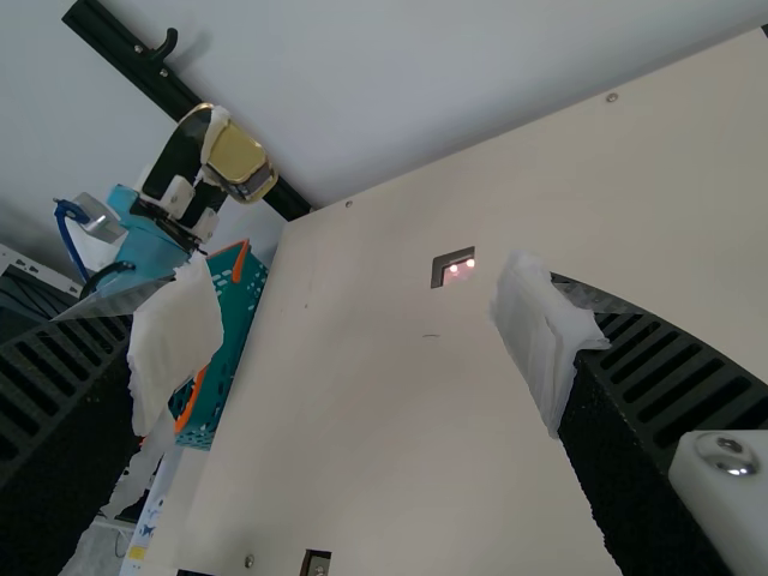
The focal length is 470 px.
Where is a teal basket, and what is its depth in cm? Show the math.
Pixel: (232, 348)
Edges: (190, 446), (243, 242)
Size in pixels = sqrt((243 - 190)^2 + (446 - 242)^2) = 211 px
Physical size ≈ 36.9 cm
Distance = focal length * physical size / size in pixels = 470 * 36.9 / 211 = 82.2 cm
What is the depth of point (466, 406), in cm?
49.4
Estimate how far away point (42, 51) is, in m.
0.734
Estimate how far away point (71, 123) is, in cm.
85.0
